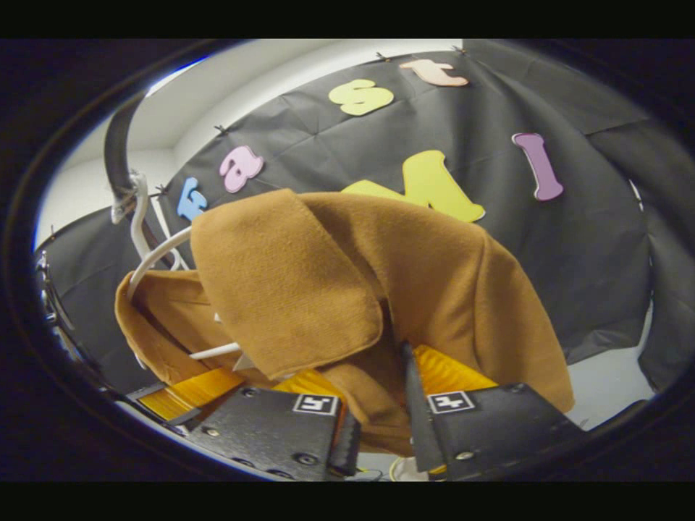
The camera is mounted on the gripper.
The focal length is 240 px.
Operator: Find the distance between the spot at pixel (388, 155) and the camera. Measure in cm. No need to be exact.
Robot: 68 centimetres
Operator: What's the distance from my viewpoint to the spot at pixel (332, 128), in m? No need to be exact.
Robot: 0.73 metres
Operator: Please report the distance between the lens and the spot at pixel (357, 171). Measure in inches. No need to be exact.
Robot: 29 inches
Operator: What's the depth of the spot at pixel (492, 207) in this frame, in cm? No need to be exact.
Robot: 60 centimetres
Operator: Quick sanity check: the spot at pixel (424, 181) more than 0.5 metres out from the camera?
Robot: Yep
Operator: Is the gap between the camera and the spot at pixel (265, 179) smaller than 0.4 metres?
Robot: Nope
